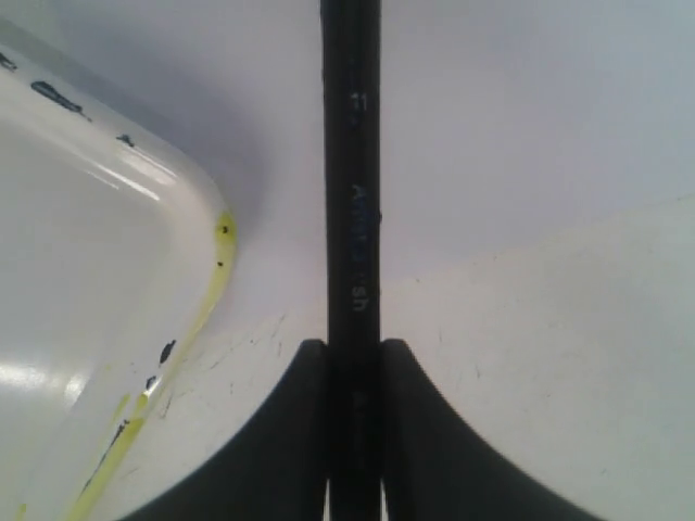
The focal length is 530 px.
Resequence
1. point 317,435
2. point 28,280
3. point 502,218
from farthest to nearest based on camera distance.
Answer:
point 502,218 → point 28,280 → point 317,435

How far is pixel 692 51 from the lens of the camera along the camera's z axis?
0.196 metres

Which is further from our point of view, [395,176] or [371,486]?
[395,176]

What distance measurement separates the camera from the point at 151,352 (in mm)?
159

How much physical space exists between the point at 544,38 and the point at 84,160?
15.1 centimetres

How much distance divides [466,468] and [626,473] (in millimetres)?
187

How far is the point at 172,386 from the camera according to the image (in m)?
0.171

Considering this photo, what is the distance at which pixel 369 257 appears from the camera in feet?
0.338

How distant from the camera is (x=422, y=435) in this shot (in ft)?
0.260

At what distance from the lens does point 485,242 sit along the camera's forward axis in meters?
0.188

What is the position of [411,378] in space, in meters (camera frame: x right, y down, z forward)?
(0.012, 0.026, 0.097)

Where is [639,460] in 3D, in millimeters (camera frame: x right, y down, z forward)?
(118, 90, 217)

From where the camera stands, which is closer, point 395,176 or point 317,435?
point 317,435

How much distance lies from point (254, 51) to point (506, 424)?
0.158m

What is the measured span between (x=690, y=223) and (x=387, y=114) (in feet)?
0.415

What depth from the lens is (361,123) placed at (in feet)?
0.318

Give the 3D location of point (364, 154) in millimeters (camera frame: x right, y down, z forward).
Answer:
(3, -15, 99)

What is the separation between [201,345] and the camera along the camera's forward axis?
17.1cm

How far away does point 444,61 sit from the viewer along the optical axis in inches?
6.91

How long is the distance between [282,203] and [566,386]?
0.421 feet

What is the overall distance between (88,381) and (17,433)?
26 millimetres

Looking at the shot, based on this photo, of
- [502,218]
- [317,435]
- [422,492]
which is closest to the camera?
[422,492]

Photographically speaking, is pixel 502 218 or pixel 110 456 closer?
pixel 110 456
